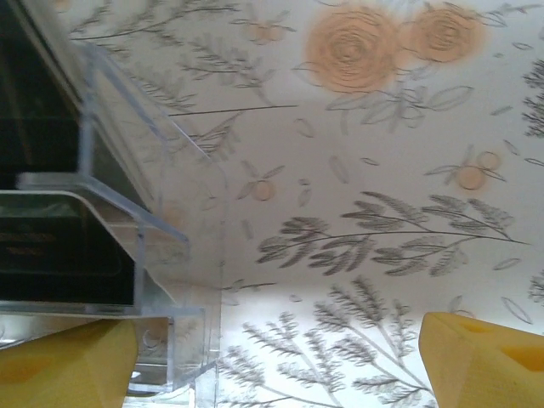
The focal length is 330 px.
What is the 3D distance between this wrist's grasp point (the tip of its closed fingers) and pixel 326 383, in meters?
0.06

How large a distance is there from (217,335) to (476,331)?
9.8 cm

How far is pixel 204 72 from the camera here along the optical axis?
0.16 meters

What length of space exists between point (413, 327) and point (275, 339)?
0.06m

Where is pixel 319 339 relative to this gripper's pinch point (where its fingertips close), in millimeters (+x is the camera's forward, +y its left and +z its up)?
(45, -17, -21)

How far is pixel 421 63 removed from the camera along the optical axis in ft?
0.49

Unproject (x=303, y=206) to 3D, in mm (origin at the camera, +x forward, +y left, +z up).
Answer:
(146, -12, -1)

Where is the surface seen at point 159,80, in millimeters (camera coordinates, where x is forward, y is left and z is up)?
(159, 56, 60)

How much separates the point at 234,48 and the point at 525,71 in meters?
0.13

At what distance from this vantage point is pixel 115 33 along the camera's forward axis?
0.16m

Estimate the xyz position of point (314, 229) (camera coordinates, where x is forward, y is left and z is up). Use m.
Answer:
(0.144, -0.017, -0.011)

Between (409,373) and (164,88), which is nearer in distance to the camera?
(409,373)

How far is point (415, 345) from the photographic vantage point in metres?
0.14

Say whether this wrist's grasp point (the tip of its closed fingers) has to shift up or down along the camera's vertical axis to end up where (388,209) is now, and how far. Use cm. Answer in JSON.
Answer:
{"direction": "up", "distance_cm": 3.3}

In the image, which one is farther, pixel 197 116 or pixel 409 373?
pixel 197 116

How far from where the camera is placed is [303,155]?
0.15 metres

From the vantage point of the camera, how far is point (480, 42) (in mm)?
149

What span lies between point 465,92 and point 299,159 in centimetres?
8.0

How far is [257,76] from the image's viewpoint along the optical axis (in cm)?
15.5

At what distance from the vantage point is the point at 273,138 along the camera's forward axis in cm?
15.1

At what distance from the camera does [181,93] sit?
0.16 m

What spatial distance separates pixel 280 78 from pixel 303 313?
0.11 meters

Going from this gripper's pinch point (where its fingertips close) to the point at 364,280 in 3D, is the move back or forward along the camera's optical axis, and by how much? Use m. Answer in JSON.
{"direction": "forward", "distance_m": 0.046}

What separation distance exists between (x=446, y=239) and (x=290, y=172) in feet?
0.24
